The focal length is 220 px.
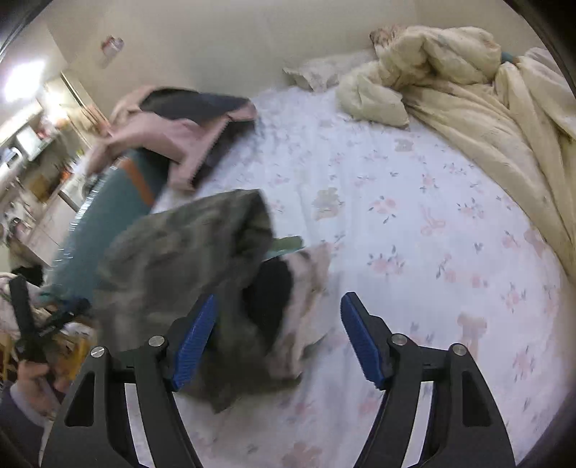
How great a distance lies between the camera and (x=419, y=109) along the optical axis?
1.445ft

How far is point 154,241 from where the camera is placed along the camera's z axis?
226mm

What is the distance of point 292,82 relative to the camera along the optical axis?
99.8cm

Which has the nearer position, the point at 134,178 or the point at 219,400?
the point at 219,400

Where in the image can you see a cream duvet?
(468,94)

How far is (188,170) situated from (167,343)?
1.913 feet

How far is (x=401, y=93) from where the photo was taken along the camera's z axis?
47.2 cm

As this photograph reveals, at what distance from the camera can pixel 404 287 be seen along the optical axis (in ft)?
0.841

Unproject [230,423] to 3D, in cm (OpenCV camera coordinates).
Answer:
(-7.1, 26.3, 23.1)

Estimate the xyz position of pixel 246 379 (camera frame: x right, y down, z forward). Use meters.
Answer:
(-0.041, 0.171, 0.232)

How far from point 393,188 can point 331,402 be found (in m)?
0.354

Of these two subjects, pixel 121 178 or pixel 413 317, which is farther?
pixel 121 178

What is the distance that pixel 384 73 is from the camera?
0.431 m

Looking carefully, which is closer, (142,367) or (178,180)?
(142,367)

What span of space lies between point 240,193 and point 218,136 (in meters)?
0.490

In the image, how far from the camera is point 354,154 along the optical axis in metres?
0.450

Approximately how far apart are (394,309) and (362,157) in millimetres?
330

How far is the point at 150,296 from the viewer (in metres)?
0.199
